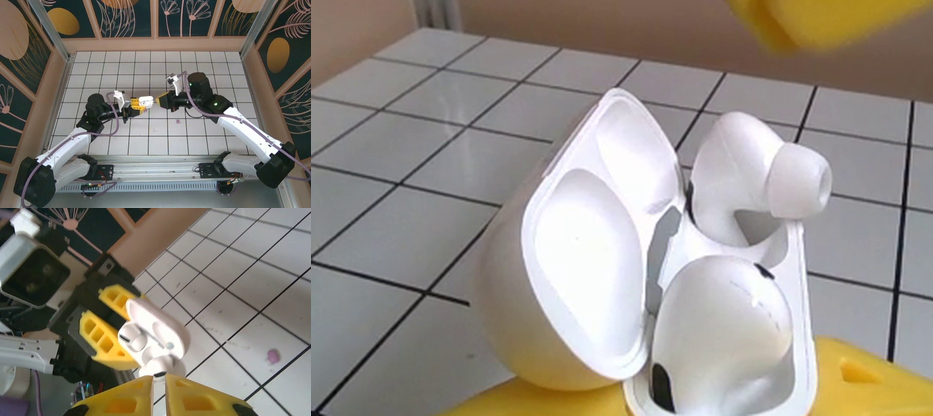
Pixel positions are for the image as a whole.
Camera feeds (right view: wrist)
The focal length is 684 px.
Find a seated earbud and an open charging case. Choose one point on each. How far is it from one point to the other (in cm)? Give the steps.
Seated earbud: pixel (712, 333), depth ~ 7.1 cm
Open charging case: pixel (564, 285), depth ~ 7.0 cm
Offset in the image plane ~ 1.6 cm
Depth offset = 7.1 - 7.0 = 0.1 cm
Distance = sqrt(offset in the image plane**2 + depth offset**2) = sqrt(1.6**2 + 0.1**2) = 1.6 cm
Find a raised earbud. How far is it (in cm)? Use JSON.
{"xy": [759, 183], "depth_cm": 10.6}
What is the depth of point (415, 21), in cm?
87.4
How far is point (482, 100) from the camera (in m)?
0.69
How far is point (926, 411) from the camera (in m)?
0.07
